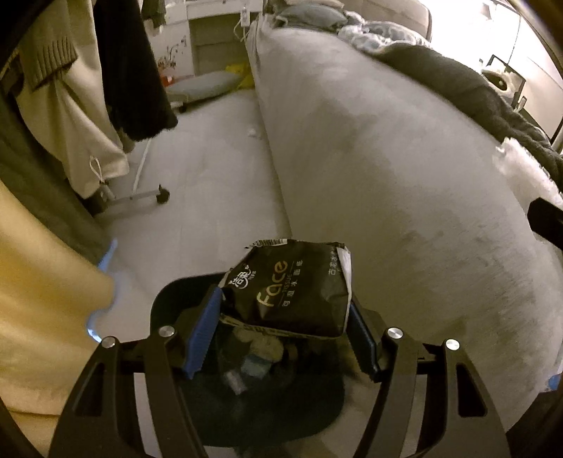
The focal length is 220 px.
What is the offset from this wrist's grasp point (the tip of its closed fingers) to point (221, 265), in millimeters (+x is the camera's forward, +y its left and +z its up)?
(419, 154, -49)

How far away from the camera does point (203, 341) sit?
0.251 ft

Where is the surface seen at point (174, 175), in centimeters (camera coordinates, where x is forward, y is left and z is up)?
(70.2, 38.3, 20.8)

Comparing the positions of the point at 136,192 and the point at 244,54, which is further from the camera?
the point at 244,54

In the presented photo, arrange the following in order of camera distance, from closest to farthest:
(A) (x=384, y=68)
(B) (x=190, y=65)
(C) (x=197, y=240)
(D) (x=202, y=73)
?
1. (A) (x=384, y=68)
2. (C) (x=197, y=240)
3. (B) (x=190, y=65)
4. (D) (x=202, y=73)

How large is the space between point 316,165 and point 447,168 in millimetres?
196

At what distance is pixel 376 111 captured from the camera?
0.715 ft

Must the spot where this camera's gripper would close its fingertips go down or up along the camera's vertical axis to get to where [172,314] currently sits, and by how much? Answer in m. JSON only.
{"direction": "down", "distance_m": 0.071}

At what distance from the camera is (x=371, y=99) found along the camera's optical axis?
23.3 cm

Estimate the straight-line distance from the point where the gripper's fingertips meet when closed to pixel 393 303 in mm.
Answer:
105

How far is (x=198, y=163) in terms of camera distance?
734mm

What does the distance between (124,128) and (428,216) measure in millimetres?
576

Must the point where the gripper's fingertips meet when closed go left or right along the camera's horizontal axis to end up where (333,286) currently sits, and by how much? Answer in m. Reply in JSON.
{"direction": "right", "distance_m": 0.026}

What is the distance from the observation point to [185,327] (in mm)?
75

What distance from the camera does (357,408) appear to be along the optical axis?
0.566ft

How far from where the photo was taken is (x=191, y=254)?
21.95 inches

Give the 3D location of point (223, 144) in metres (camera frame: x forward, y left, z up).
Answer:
(0.796, 0.224, 0.356)

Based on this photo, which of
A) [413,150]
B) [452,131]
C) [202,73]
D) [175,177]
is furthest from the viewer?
[202,73]

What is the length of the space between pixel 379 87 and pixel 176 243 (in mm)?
608

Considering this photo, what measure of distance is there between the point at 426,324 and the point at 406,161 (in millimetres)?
148

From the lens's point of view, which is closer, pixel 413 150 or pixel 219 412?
pixel 413 150

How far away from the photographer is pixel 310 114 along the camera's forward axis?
1.075 feet

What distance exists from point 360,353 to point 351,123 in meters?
0.251

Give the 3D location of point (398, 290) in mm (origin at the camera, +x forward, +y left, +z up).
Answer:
(158, -100, -48)

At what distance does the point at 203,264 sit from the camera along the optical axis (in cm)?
54.7

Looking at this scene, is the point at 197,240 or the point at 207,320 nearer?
the point at 207,320

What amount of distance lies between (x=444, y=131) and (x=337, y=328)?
279mm
